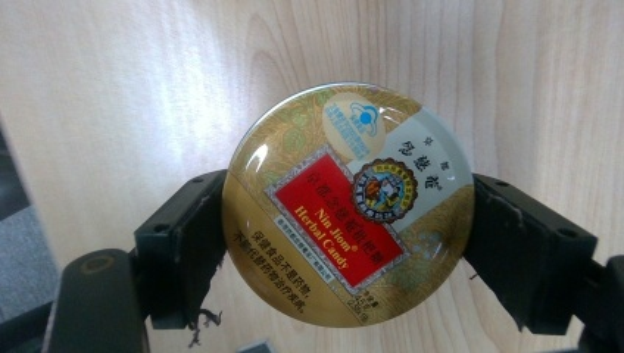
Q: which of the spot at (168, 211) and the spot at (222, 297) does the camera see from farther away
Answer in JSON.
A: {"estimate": "spot at (222, 297)"}
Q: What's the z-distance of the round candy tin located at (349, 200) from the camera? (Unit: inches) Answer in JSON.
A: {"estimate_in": 3.3}
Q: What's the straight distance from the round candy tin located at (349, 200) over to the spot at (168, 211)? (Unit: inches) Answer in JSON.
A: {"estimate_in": 1.7}
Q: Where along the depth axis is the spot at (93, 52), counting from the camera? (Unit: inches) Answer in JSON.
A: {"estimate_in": 5.6}
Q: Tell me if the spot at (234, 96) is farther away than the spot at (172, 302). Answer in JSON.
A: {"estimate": true}
